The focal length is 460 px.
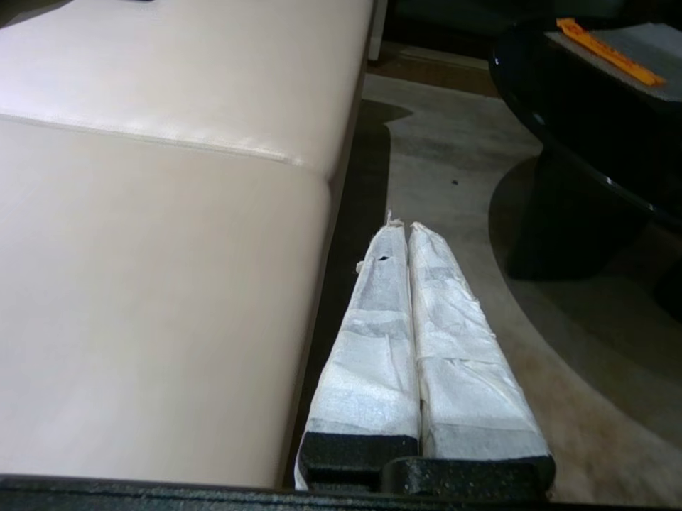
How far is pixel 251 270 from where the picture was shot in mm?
416

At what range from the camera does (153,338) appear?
351 millimetres

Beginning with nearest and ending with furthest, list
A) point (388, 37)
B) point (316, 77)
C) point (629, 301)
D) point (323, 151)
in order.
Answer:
point (323, 151)
point (316, 77)
point (629, 301)
point (388, 37)

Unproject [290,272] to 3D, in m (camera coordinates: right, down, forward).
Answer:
(-0.046, 0.016, 0.425)

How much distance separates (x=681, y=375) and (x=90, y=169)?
110.2 centimetres

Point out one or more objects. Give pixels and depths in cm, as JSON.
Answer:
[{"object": "sofa", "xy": [119, 212], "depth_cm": 44.1}]

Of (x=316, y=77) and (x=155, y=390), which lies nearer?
(x=155, y=390)

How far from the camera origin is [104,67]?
2.104 feet

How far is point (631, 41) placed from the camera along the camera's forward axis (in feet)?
3.258

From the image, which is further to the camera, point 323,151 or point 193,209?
point 323,151

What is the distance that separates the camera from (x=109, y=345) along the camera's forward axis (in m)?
0.340

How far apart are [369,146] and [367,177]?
15.6cm

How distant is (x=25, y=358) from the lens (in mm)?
324

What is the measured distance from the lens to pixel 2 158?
0.479 meters

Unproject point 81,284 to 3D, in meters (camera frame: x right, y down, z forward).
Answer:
(-0.205, 0.024, 0.374)

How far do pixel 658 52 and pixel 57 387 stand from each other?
120.0cm

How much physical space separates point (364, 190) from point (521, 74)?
51.3 cm

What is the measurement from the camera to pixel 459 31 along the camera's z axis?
71.95 inches
